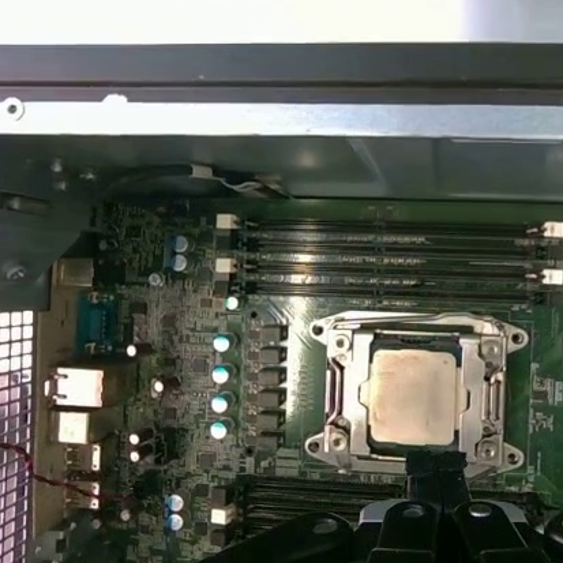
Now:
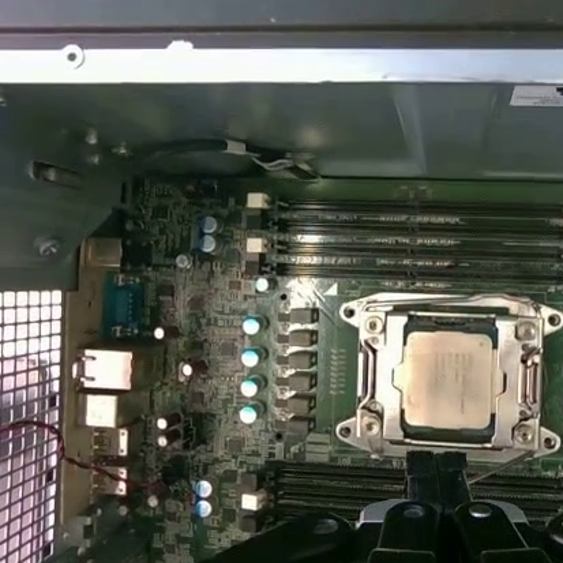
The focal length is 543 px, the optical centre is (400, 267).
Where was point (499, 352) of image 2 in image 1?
[463, 370]
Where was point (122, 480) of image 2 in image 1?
[93, 496]
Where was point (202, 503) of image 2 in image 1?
[174, 517]
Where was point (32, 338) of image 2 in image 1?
[2, 359]
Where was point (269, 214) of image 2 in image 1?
[239, 234]
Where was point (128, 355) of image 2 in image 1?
[99, 373]
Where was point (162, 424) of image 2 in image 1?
[135, 440]
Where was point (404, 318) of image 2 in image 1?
[370, 336]
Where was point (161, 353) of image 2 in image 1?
[134, 370]
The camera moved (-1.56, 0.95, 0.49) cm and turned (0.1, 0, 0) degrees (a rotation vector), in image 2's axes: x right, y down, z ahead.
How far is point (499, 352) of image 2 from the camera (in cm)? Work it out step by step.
In image 1: (463, 370)
Lens distortion: small
Without the rotation = (463, 370) rotated by (-0.1, 0, 0) degrees = (463, 371)
Shift in x = 463 − 499 = -36 px
Pixels from centre = 463 − 400 = 63 px
Depth = (focal length × move right − pixels from centre × move ahead) / shift = (543 × (-1.56) − 63 × 0.49) / (-36) = (-847.08 − 30.87) / (-36) = -877.95 / (-36) = 24.4 cm
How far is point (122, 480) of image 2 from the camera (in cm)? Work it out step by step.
In image 1: (93, 496)
Lens distortion: small
Without the rotation = (93, 496) rotated by (-0.1, 0, 0) degrees = (93, 497)
Shift in x = 93 − 122 = -29 px
Pixels from centre = 93 − 400 = -307 px
Depth = (focal length × move right − pixels from centre × move ahead) / shift = (543 × (-1.56) − (-307) × 0.49) / (-29) = (-847.08 − (-150.43)) / (-29) = -696.65 / (-29) = 24.0 cm
